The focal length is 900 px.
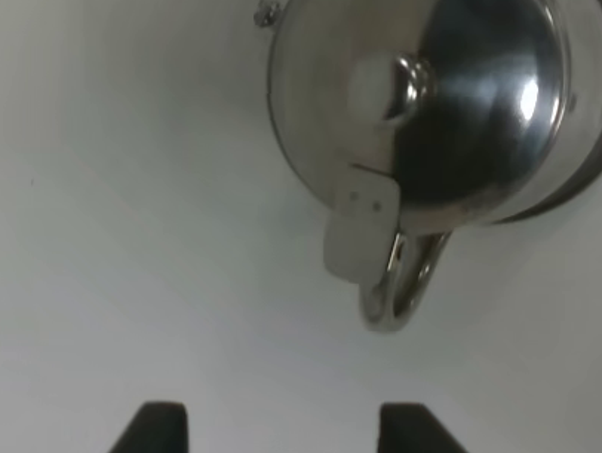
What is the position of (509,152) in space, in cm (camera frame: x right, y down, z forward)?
(4.9, -1.7, 21.5)

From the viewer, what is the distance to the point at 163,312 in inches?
15.32

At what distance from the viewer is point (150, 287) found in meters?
0.39

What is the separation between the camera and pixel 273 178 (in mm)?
353

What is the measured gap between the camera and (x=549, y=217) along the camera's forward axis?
0.31 meters

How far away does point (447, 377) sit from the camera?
34.0 cm

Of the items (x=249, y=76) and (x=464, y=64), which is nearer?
(x=464, y=64)

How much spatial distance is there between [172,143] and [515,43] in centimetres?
19.1

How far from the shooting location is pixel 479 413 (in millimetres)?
337

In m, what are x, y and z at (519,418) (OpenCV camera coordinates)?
(0.078, 0.068, 0.331)

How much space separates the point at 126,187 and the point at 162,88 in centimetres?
4.7

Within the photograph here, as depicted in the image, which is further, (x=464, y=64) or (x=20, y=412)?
(x=20, y=412)

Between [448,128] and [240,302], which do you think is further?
[240,302]

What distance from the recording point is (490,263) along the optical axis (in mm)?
323

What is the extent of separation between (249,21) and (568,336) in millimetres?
162

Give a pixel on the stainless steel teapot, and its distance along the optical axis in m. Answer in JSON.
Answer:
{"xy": [430, 77], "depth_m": 0.211}

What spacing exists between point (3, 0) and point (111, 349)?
161 mm

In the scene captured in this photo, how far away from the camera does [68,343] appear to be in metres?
0.41
